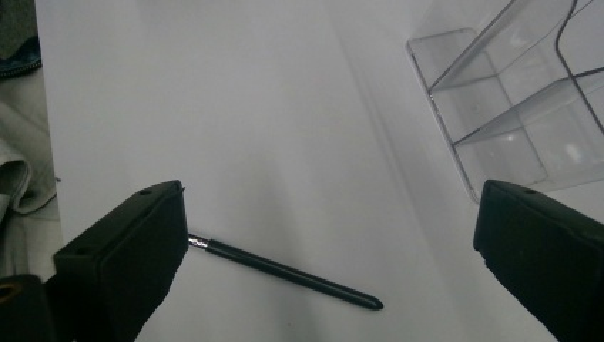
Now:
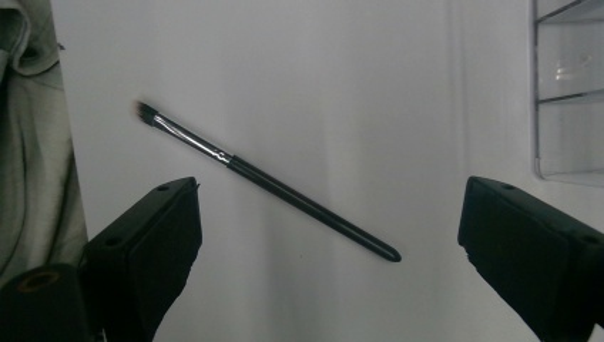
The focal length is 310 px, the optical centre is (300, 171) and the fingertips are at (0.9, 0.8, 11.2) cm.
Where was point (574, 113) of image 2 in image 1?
[485, 147]
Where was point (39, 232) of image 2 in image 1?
out of view
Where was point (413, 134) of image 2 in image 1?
[362, 191]
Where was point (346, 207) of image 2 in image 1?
[322, 266]
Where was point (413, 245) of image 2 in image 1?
[390, 291]
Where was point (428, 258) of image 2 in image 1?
[408, 301]
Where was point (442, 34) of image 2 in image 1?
[362, 112]
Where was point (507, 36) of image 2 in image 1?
[412, 104]
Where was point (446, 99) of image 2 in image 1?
[381, 157]
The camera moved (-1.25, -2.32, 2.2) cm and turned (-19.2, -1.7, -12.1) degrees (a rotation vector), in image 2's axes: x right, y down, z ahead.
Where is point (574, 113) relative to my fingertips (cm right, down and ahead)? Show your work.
Same point in image 1: (485, 147)
Lens distortion: small
With the camera's turn undone = (485, 147) rotated by (19.2, 1.7, 12.1) degrees = (523, 81)
Shift in x = 523 - 574 = -51 px
Pixels from centre = 523 - 300 = 223 px
Depth = (focal length * move right - pixels from centre * move ahead) / shift = (310 * (-1.25) - 223 * 2.2) / (-51) = (-387.5 - 490.6) / (-51) = -878.1 / (-51) = 17.2 cm
Right of the camera ≈ 15.4 cm
Down from the camera ≈ -3.3 cm
Offset = (right, down, depth) - fingertips = (15.4, -3.3, 17.2) - (0.9, 0.8, 11.2) = (14.5, -4.1, 6.0) cm
Between the fingers? no
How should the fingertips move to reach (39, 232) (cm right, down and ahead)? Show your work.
Same point in image 1: out of view, so can't triangulate
Estimated depth ≈ 19.5 cm
Right of the camera ≈ -16.6 cm
Down from the camera ≈ 3.9 cm
Offset = (right, down, depth) - fingertips = (-16.6, 3.9, 19.5) - (0.9, 0.8, 11.2) = (-17.5, 3.1, 8.3) cm
Between the fingers? no
